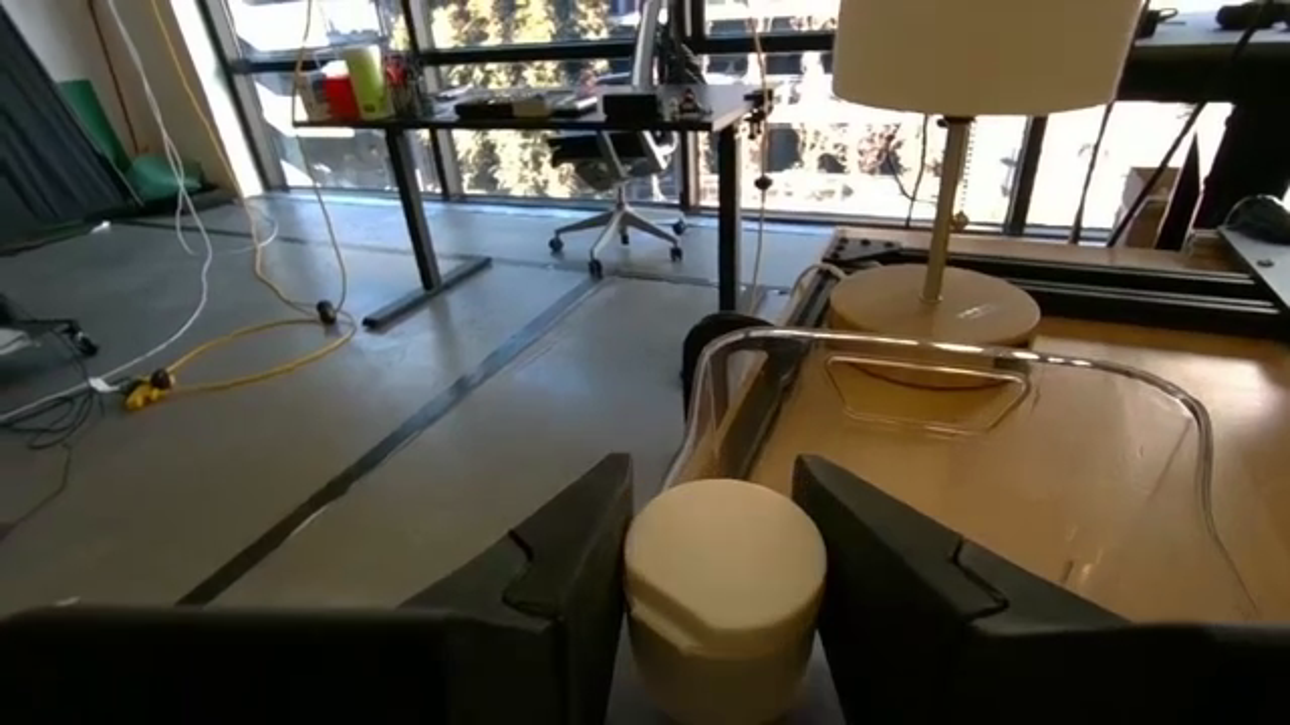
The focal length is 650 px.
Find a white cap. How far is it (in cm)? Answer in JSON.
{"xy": [724, 574], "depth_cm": 8.0}
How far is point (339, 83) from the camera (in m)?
2.075
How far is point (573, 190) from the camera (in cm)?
359.4
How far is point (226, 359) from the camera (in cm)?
237.3
